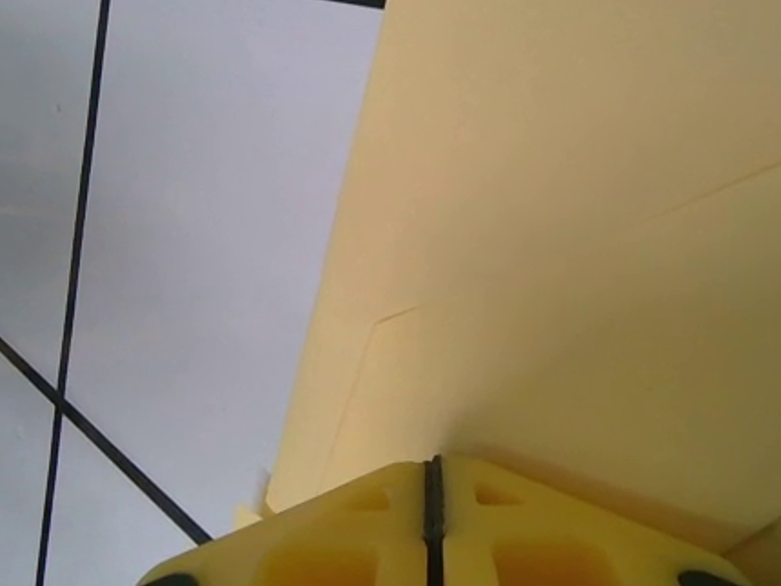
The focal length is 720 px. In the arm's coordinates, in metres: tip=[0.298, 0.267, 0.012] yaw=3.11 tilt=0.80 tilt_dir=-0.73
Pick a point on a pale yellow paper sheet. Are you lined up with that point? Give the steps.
Pale yellow paper sheet: at (669, 227)
Going straight down, the gripper lands at: (449, 494)
Gap right in the picture ≈ 0.032 m
Gap up in the picture ≈ 0.034 m
Picture right, in the arm's axes = (cos(yaw), sin(yaw)) = (cos(3.11), sin(3.11)) = (-1.000, 0.032)
Picture up, in the arm's axes = (-sin(yaw), cos(yaw)) = (-0.032, -1.000)
Move = gap right · picture right + gap up · picture up = 0.032 · (-1.000, 0.032) + 0.034 · (-0.032, -1.000) = (-0.033, -0.033) m
New position = tip + move = (0.298, 0.267) + (-0.033, -0.033) = (0.265, 0.234) m
Distance to move = √((-0.033)² + (-0.033)²) = 0.047 m
Lined up (within 0.02 m)? 0.047 ≥ 0.02, so no
